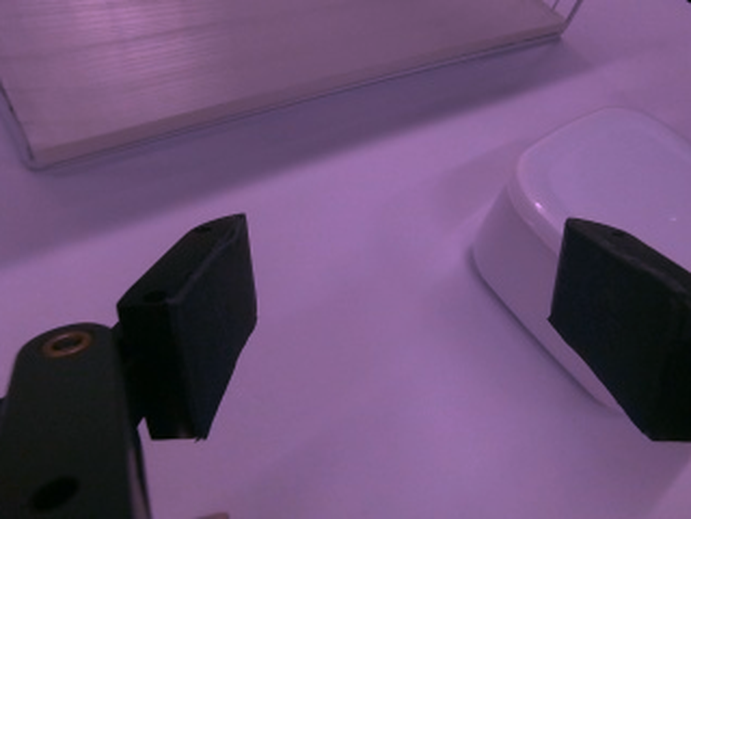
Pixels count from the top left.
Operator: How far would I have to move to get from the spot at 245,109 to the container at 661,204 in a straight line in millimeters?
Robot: around 215mm
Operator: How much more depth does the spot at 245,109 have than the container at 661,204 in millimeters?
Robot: around 61mm
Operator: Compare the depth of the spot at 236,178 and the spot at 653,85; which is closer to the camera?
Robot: the spot at 236,178
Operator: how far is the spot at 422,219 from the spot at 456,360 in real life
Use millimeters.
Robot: around 80mm
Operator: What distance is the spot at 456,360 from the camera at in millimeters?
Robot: around 210mm
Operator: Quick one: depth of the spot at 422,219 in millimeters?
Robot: around 252mm
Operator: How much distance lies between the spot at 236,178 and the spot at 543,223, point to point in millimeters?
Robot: around 151mm
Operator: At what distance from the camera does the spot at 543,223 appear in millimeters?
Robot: around 187mm
